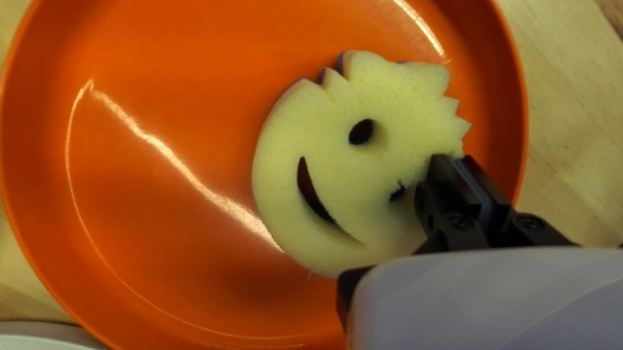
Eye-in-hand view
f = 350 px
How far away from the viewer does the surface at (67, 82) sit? It's about 16.0 centimeters away.
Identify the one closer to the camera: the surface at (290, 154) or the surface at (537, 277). It's the surface at (537, 277).
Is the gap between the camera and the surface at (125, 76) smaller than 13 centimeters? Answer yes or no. no
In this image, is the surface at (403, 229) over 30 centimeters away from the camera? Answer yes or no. no
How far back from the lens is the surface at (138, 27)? 15.9 centimeters or so.
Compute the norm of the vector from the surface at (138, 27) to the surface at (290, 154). It comes to 9.1 centimeters.
